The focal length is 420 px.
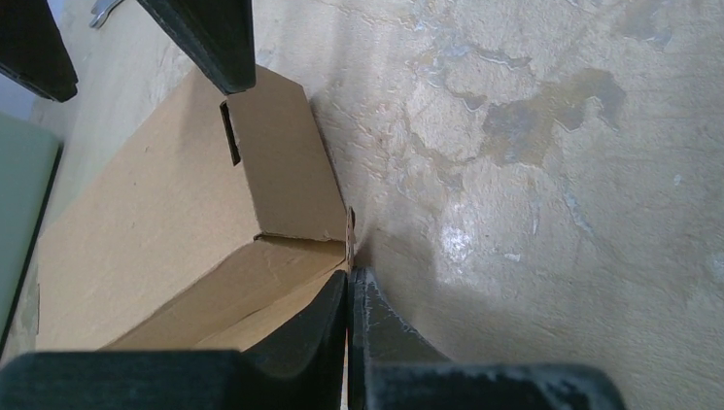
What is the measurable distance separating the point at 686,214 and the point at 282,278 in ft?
0.457

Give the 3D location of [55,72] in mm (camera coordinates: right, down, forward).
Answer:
(-113, -49, 157)

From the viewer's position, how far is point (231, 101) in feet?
0.543

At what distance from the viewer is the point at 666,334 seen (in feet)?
0.361

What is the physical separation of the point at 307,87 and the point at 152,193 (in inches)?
3.68

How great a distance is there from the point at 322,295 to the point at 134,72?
34.4 centimetres

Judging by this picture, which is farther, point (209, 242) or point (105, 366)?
point (209, 242)

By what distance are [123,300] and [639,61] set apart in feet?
0.719

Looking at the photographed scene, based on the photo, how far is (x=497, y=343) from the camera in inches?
5.38

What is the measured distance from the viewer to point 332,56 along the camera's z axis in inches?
8.56

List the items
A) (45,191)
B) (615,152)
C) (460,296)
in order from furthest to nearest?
(45,191)
(460,296)
(615,152)

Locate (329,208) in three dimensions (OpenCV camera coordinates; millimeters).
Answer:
(-13, 1, 177)

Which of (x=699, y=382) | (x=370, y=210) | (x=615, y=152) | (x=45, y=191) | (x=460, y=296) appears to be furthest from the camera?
(x=45, y=191)

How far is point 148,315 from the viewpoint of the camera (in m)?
0.172

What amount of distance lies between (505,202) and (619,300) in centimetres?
4.7

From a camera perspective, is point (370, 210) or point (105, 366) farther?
point (370, 210)

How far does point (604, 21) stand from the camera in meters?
0.138

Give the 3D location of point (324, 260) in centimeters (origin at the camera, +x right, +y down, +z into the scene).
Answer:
(-1.5, 2.3, 16.9)

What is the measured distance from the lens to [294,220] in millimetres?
157

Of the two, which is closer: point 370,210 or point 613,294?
point 613,294

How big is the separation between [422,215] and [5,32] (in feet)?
0.512

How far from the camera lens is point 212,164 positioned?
163 millimetres

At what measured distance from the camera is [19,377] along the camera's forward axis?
3.3cm
